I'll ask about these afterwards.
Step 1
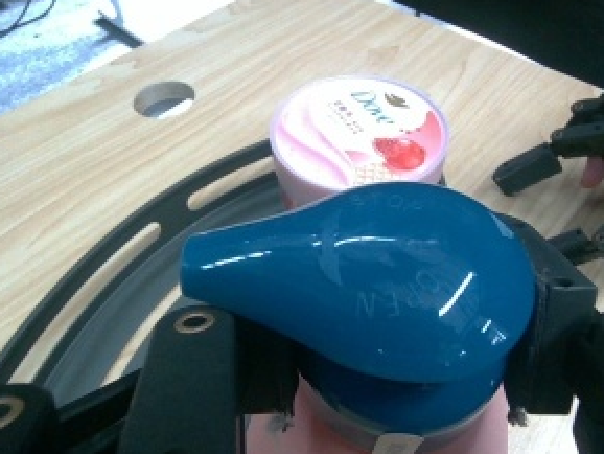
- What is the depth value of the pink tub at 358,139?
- Estimated at 23.6 cm.
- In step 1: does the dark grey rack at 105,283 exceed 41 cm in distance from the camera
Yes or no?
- No.
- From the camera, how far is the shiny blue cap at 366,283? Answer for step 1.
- I'd estimate 6.8 cm.
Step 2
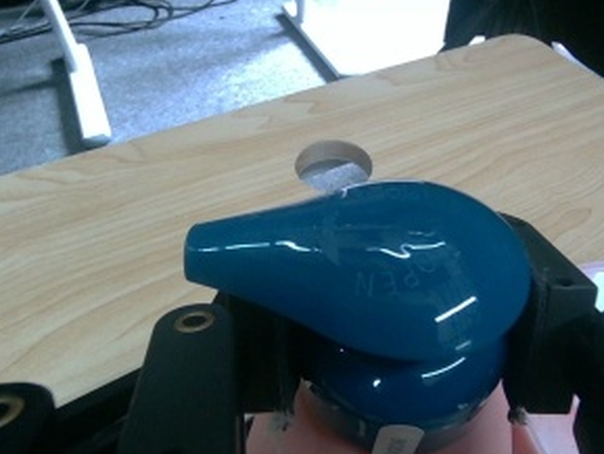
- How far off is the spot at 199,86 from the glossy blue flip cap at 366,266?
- Approximately 145.5 cm.
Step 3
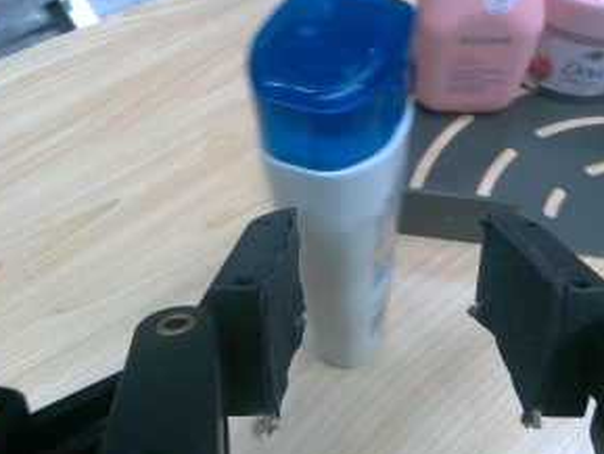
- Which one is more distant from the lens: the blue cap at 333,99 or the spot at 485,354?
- That would be the spot at 485,354.
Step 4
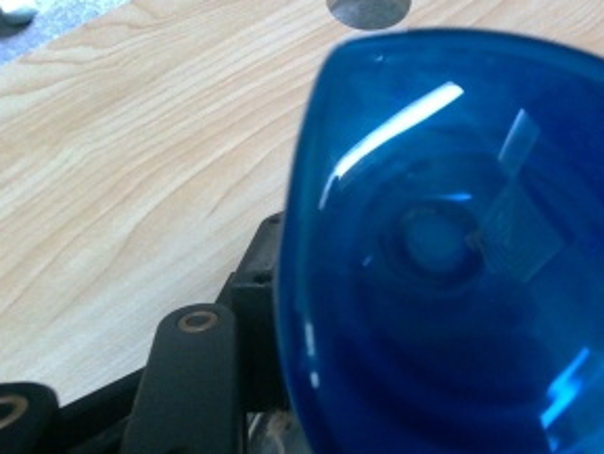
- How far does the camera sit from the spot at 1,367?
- I'd say 20.1 cm.
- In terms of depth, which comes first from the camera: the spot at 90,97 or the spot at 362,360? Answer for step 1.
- Closer: the spot at 362,360
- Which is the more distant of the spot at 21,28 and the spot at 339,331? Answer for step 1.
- The spot at 21,28 is further.
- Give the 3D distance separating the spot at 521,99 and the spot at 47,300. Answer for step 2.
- 34.3 cm or so.
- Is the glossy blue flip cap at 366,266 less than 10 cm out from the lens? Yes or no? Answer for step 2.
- Yes.
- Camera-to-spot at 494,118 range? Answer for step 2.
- Its depth is about 32.5 cm.
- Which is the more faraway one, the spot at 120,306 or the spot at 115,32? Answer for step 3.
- The spot at 115,32 is deeper.
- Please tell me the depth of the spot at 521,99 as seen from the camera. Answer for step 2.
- It's 34.0 cm away.
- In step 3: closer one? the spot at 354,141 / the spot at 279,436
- It's the spot at 354,141.
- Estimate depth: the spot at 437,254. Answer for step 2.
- Maybe 6.8 cm.
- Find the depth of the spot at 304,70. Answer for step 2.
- Somewhere near 147.1 cm.
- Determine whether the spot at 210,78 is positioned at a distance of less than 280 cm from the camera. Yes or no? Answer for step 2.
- Yes.
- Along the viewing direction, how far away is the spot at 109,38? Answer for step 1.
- Around 163.7 cm.
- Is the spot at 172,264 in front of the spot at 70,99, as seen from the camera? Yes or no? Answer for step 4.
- Yes.
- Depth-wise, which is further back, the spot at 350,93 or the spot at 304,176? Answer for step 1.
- That would be the spot at 350,93.
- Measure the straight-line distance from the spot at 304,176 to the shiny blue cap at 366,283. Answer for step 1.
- Best guess: 15.9 cm.
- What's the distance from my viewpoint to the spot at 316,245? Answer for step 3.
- Its depth is about 13.3 cm.
